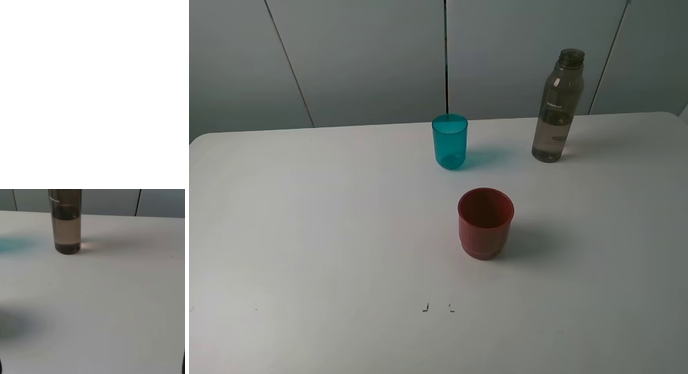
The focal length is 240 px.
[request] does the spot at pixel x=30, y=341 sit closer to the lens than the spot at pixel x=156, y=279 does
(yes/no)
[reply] Yes.
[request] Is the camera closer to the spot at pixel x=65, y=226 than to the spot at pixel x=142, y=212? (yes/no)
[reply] Yes.
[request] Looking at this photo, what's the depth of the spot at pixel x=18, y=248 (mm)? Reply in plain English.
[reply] Its depth is about 549 millimeters.
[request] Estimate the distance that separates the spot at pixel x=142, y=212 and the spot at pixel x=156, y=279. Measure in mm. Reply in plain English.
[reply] It's about 343 millimeters.
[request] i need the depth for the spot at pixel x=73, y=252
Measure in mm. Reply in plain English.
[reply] Depth: 550 millimeters.
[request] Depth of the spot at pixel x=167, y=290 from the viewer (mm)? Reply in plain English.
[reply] About 488 millimeters.
